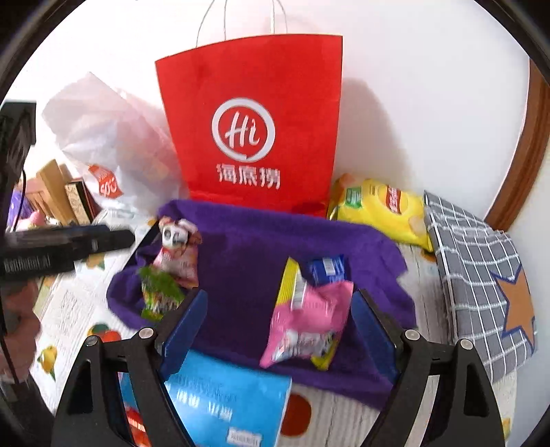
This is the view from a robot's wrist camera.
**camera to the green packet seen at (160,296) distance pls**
20 cm

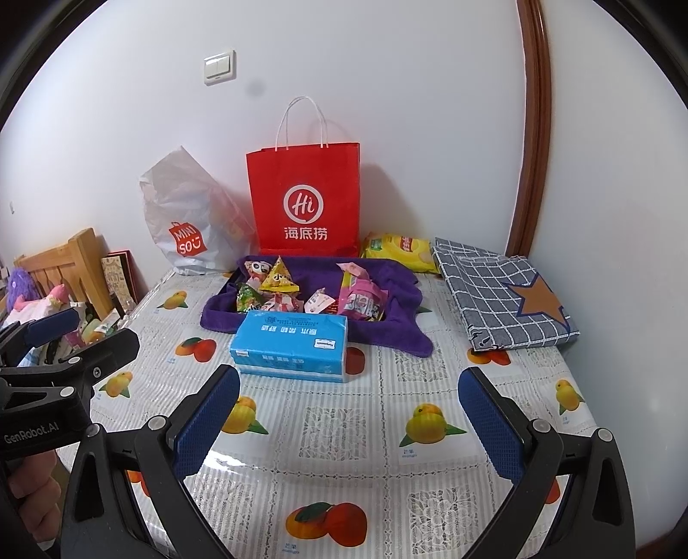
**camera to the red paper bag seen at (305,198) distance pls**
50 cm

